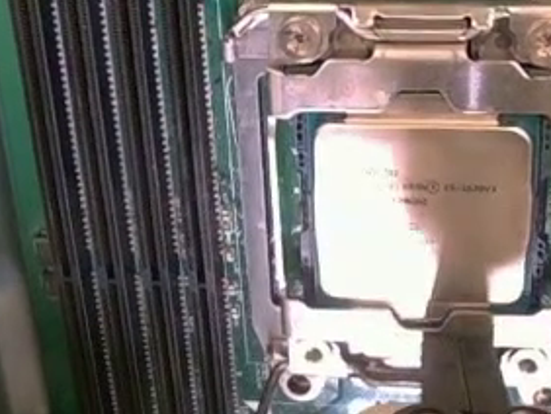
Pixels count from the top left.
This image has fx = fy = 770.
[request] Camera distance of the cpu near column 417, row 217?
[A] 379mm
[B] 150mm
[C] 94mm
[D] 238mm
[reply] B
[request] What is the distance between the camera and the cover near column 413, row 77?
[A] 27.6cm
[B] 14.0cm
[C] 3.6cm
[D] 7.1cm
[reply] B
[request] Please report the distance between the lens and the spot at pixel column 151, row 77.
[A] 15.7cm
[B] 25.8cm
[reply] A
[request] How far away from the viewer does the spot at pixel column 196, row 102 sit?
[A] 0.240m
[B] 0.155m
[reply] B
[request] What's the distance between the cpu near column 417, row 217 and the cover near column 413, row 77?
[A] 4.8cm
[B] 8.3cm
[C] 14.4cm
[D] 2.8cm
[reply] D
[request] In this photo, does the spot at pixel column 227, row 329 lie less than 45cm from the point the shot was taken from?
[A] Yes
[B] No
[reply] A
